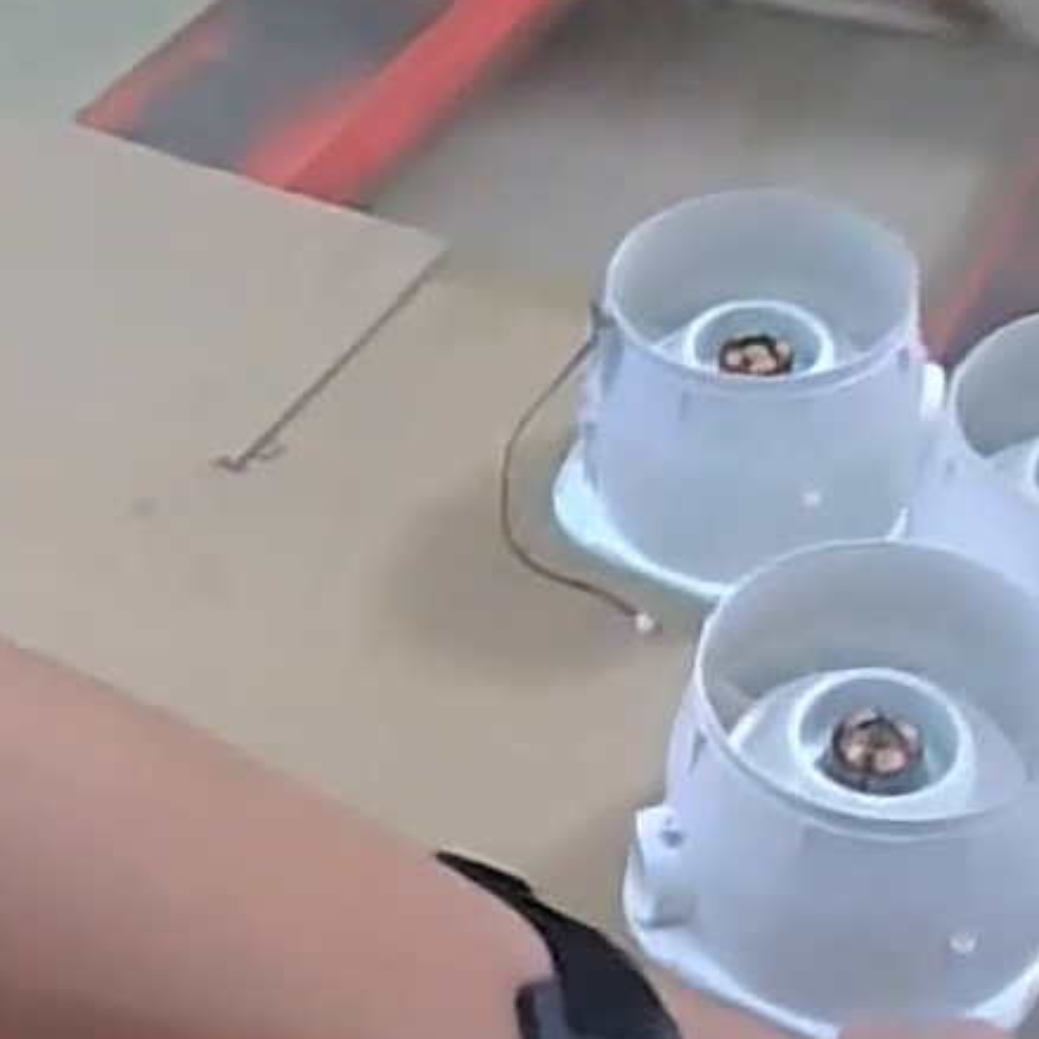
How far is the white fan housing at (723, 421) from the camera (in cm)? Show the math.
Edges: (716, 192), (716, 599)
Real span ≈ 15.9 cm
Apparent span = 599 - 192 = 407 px
Focal length ≈ 1700 px
Depth = focal length * real span / apparent span = 1700 * 15.9 / 407 = 66.4 cm
